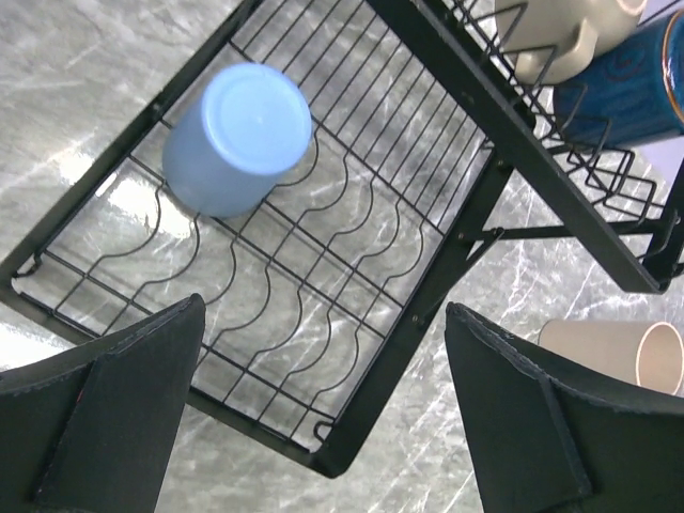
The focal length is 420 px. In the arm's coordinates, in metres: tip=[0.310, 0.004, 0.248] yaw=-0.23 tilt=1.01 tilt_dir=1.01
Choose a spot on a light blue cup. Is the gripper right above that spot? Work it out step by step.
Light blue cup: pixel (243, 134)
Spot straight below the gripper: (211, 290)
Gap right in the image: about -0.012 m, after correcting for the viewing angle (in raw pixels, the point is right of the landing spot)
Gap up in the image: about 0.086 m
Image right, in the arm's axes = (cos(yaw), sin(yaw)) = (cos(-0.23), sin(-0.23)) = (0.974, -0.228)
Image up, in the arm's axes = (-sin(yaw), cos(yaw)) = (0.228, 0.974)
Move = gap right * image right + gap up * image up = -0.012 * (0.974, -0.228) + 0.086 * (0.228, 0.974) = (0.008, 0.086) m
Goal = tip + move = (0.310, 0.004) + (0.008, 0.086) = (0.318, 0.090) m
Length of the move = sqrt(0.008^2 + 0.086^2) = 0.086 m
Lined up (within 0.02 m)? 0.086 >= 0.02, so no
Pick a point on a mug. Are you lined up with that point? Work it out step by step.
Mug: pixel (585, 29)
Spot straight below the gripper: (211, 290)
Gap right in the image: about 0.129 m
Gap up in the image: about 0.132 m
Image right, in the arm's axes = (cos(yaw), sin(yaw)) = (cos(-0.23), sin(-0.23)) = (0.974, -0.228)
Image up, in the arm's axes = (-sin(yaw), cos(yaw)) = (0.228, 0.974)
Move = gap right * image right + gap up * image up = 0.129 * (0.974, -0.228) + 0.132 * (0.228, 0.974) = (0.156, 0.099) m
Goal = tip + move = (0.310, 0.004) + (0.156, 0.099) = (0.466, 0.103) m
Length of the move = sqrt(0.156^2 + 0.099^2) = 0.185 m
Lined up (within 0.02 m)? 0.185 >= 0.02, so no
